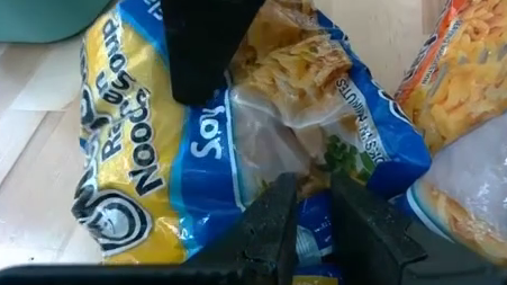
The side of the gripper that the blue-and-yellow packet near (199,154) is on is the left.
